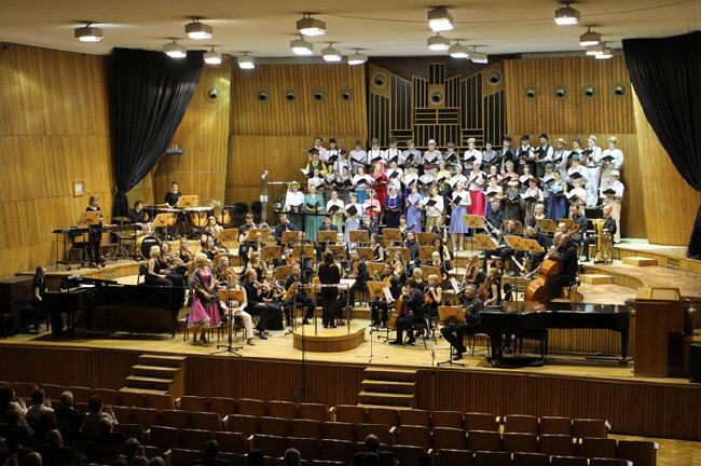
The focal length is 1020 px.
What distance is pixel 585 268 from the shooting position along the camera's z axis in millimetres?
17828

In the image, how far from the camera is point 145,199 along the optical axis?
21.4m

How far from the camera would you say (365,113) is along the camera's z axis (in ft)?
75.8

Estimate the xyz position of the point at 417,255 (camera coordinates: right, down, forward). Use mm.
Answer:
(1140, 374, 17219)

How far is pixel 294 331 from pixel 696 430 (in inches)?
224

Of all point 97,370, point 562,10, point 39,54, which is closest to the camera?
point 562,10

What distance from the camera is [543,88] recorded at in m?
22.1

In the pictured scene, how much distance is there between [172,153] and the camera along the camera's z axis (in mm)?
21641

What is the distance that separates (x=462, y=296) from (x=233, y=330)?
11.9ft

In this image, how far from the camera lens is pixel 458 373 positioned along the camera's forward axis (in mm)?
13625

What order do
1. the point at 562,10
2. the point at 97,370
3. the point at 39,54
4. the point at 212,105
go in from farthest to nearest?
the point at 212,105 → the point at 39,54 → the point at 97,370 → the point at 562,10

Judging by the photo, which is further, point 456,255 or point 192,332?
point 456,255

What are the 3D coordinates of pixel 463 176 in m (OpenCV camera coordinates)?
(2.22, -1.12, 20.09)

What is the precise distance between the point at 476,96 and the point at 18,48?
994 cm

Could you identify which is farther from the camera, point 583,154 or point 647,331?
point 583,154

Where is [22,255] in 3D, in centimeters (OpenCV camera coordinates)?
(-581, 39, 1802)

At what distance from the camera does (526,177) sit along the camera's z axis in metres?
19.7

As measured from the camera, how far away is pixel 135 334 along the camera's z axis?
1608cm

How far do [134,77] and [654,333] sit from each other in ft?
38.3

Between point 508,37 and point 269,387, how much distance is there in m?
7.95

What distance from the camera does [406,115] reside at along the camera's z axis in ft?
76.0

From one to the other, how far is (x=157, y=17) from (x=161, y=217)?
199 inches

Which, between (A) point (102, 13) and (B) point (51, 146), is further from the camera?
(B) point (51, 146)
